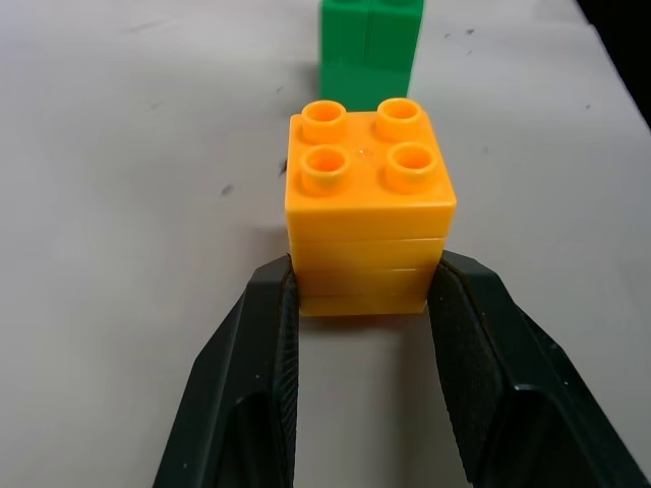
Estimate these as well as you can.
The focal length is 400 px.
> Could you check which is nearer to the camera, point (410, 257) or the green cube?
point (410, 257)
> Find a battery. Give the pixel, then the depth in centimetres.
not in this picture
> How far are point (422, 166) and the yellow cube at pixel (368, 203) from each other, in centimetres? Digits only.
1.6
